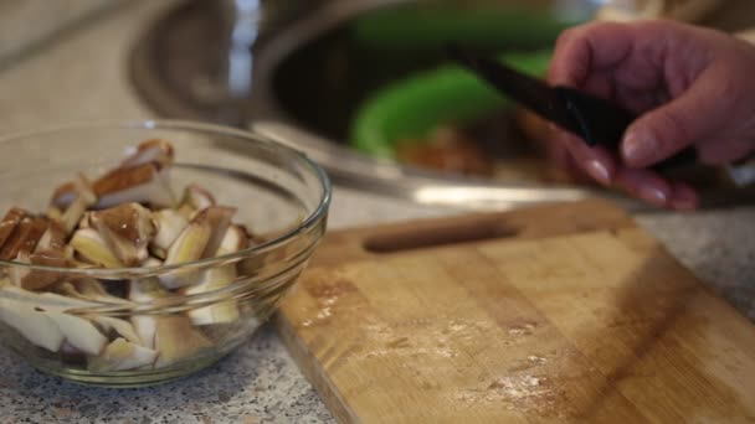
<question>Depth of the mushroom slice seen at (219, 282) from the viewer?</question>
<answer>About 78.8 centimeters from the camera.</answer>
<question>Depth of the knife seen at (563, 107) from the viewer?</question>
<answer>About 88.8 centimeters from the camera.</answer>
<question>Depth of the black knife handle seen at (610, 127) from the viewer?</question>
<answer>About 91.9 centimeters from the camera.</answer>
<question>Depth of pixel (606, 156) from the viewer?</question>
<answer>About 94.2 centimeters from the camera.</answer>
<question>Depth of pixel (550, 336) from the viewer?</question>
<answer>About 84.4 centimeters from the camera.</answer>
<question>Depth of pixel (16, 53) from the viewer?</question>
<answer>About 132.9 centimeters from the camera.</answer>
